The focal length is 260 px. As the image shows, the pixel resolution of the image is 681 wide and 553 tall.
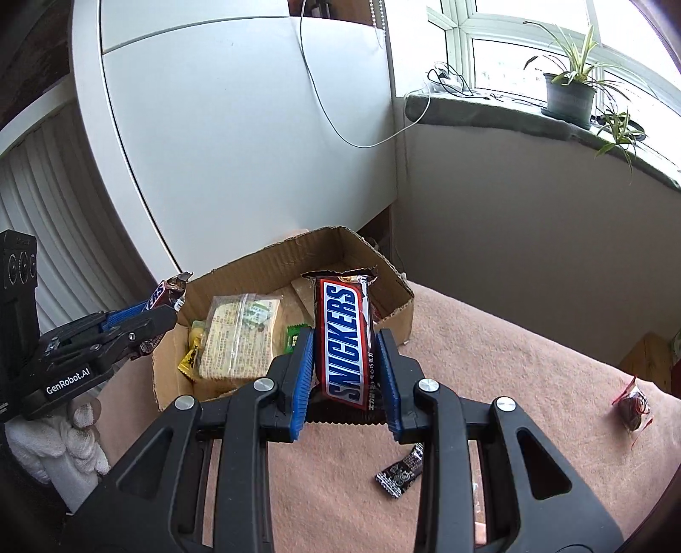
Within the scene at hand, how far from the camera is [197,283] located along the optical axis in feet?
0.97

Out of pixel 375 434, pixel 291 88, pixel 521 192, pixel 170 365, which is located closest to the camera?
pixel 375 434

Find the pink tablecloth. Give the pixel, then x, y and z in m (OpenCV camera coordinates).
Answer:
(511, 383), at (0.169, 0.115, 0.204)

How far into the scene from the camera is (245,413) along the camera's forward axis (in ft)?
0.20

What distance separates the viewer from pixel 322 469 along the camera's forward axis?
0.572 feet

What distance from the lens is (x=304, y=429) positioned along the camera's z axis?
206 millimetres

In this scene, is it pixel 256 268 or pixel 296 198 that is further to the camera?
pixel 296 198

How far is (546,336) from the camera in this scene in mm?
637

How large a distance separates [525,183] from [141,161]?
2.409 ft

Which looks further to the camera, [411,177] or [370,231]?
[370,231]

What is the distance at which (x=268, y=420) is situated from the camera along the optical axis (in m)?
0.06

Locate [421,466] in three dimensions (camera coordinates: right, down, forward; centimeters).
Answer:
(6.3, 15.8, 15.9)

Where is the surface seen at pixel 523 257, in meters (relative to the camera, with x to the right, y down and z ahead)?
(0.491, -0.031, 0.588)

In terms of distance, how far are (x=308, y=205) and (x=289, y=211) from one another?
4.9 cm

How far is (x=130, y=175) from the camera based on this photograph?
22.7 centimetres

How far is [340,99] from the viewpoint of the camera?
46.2 centimetres

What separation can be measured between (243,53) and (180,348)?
423 millimetres

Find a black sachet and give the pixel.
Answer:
(402, 470)

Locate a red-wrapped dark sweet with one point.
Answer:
(632,409)

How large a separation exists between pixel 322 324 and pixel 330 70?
508mm
